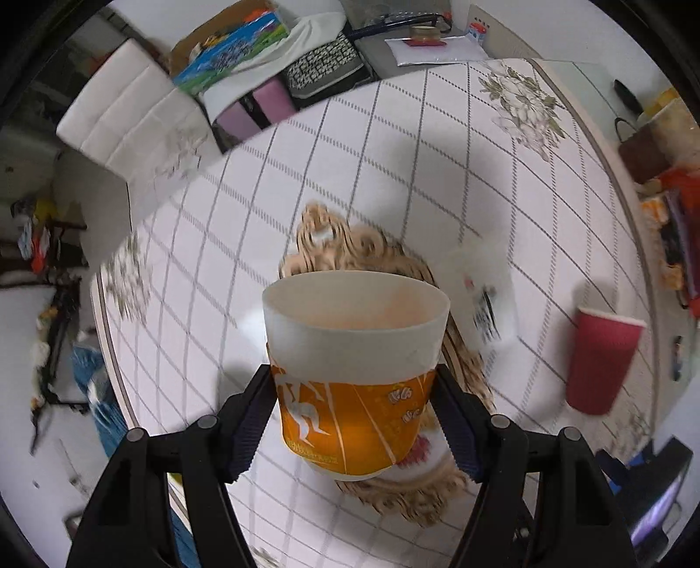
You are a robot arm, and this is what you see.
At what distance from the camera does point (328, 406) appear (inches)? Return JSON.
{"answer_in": 3.2}
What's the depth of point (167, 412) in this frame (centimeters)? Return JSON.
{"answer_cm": 29.4}
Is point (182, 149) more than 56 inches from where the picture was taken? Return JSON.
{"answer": false}
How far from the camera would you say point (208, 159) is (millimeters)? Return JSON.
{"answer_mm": 611}
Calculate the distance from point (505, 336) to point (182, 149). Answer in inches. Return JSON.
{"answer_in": 37.3}
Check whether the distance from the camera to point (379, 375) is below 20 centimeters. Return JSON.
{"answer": true}
